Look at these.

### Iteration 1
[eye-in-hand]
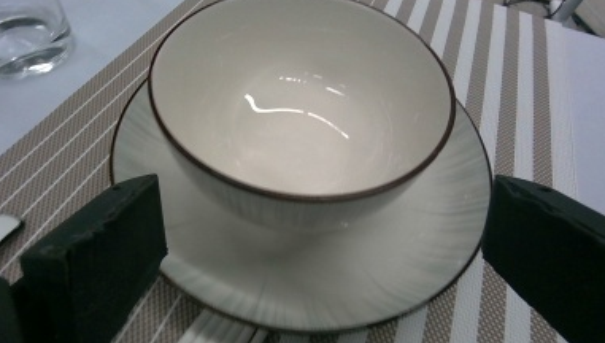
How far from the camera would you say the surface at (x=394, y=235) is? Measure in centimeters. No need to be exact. 17
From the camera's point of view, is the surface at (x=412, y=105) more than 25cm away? nope
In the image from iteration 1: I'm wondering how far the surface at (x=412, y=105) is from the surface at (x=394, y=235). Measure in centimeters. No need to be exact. 6

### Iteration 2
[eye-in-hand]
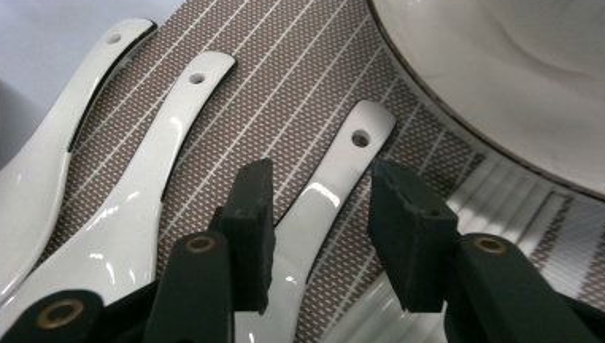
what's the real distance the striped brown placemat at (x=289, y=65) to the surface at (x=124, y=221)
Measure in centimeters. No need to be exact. 9
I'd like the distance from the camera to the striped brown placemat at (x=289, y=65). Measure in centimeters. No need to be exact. 14
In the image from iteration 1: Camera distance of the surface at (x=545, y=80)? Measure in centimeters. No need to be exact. 26
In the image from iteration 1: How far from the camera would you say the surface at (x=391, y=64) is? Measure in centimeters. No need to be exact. 16
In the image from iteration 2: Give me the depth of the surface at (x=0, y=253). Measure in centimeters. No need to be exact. 11
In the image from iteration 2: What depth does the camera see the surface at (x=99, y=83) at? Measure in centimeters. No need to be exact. 13
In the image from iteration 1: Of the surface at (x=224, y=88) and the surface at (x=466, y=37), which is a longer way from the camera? surface at (x=466, y=37)
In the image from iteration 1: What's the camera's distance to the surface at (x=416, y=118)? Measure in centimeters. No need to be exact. 15
